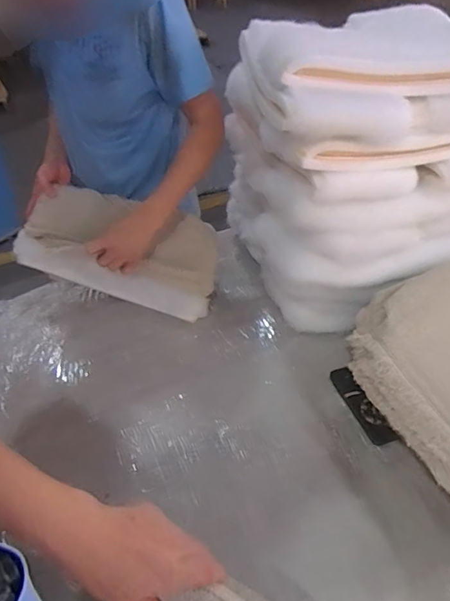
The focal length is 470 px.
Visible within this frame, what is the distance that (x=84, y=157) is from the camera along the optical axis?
109.8 centimetres

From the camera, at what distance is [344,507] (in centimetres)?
72.1

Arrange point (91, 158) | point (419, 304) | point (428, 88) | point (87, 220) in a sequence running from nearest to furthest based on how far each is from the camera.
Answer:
point (428, 88), point (419, 304), point (87, 220), point (91, 158)

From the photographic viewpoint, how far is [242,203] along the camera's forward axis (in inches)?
44.21

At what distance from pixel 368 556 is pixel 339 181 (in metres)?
0.55

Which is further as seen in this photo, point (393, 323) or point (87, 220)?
point (87, 220)

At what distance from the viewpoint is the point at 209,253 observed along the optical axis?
1012 mm

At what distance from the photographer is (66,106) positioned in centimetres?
103.3

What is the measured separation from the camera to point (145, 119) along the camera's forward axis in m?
1.02

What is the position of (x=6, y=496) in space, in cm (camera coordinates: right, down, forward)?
(-19.9, 17.8, 42.7)

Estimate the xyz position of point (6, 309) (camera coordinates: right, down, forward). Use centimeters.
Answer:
(-50.3, 2.0, 108.6)

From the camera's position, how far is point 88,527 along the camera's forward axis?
1.436 feet

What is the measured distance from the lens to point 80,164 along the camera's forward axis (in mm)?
1111

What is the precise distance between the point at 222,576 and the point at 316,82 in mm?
633

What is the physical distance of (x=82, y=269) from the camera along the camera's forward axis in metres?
1.02

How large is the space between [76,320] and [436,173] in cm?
77.5

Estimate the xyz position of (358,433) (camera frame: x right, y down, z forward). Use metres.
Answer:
(0.231, 0.230, 0.812)

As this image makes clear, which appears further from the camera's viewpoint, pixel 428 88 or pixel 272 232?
pixel 272 232

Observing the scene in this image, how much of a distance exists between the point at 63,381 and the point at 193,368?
0.26 meters

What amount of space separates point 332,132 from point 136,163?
540mm

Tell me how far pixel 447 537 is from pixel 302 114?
2.063 ft

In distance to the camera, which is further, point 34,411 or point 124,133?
point 124,133

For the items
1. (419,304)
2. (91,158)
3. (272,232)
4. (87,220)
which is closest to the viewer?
(419,304)
